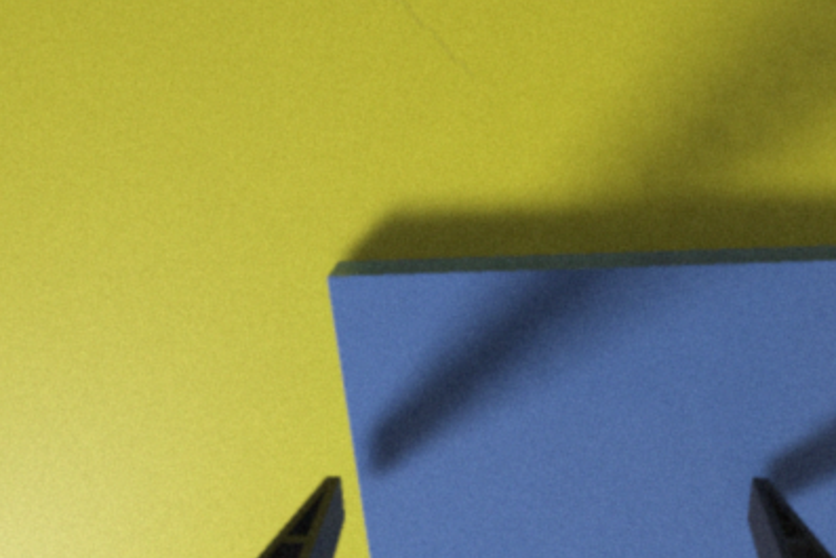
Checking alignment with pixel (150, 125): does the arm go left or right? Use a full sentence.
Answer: Relative to the end effector, pixel (150, 125) falls on the left.
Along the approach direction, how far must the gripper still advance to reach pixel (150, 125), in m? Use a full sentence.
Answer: To be level with pixel (150, 125), the gripper must still advance 0.015m.
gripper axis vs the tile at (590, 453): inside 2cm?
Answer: Yes
